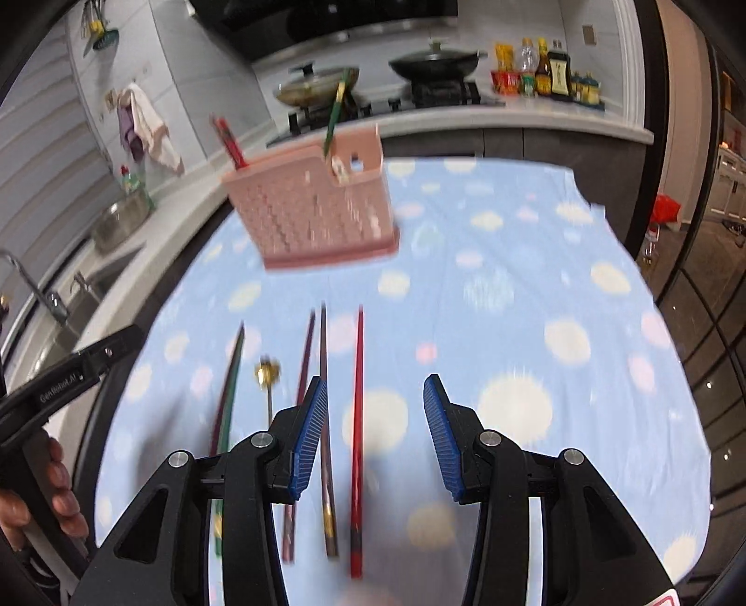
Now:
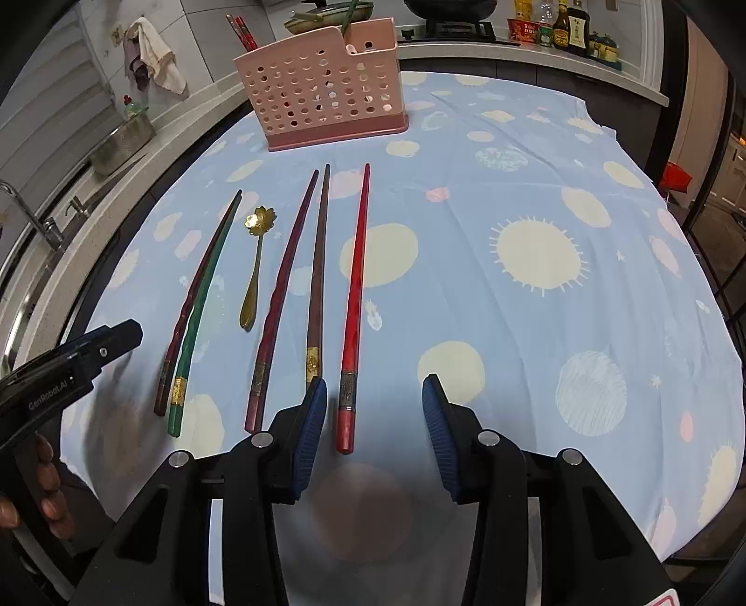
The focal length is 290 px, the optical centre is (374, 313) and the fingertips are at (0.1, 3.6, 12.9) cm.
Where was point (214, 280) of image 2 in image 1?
[232, 428]
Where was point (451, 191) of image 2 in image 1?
[438, 347]
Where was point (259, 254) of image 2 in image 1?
[270, 410]
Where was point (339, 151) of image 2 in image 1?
[333, 285]
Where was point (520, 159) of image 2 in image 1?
[507, 291]
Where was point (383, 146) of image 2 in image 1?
[375, 281]
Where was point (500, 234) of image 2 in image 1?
[481, 395]
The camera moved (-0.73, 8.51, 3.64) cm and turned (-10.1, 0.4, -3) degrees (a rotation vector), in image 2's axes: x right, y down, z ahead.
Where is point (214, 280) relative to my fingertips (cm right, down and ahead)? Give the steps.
Same point in image 1: (232, 428)
Lens distortion: too large to triangulate
Depth ≈ 20.6 cm
Right of the camera ≈ -12.9 cm
Down from the camera ≈ -2.7 cm
Offset = (right, down, depth) − fingertips = (-12.9, -2.7, 20.6) − (0.1, 3.6, 12.9) = (-13.0, -6.3, 7.7) cm
Between the fingers? no
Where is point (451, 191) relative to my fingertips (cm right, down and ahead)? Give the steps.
Same point in image 1: (438, 347)
Lens distortion: too large to triangulate
Depth ≈ 21.0 cm
Right of the camera ≈ 6.1 cm
Down from the camera ≈ -9.7 cm
Offset = (right, down, depth) − fingertips = (6.1, -9.7, 21.0) − (0.1, 3.6, 12.9) = (6.0, -13.3, 8.1) cm
Between the fingers? no
